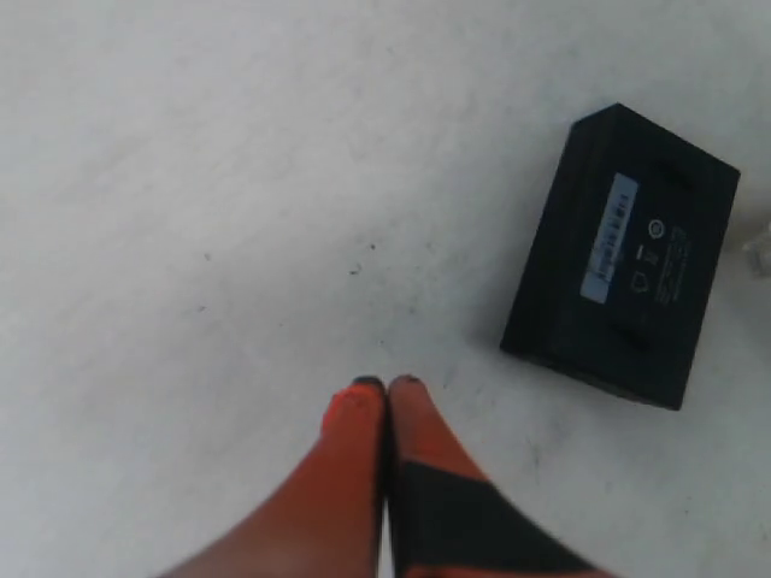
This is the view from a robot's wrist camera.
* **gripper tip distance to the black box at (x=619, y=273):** 8.9 cm
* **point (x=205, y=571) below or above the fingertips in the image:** below
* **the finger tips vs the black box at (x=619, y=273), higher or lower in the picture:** lower
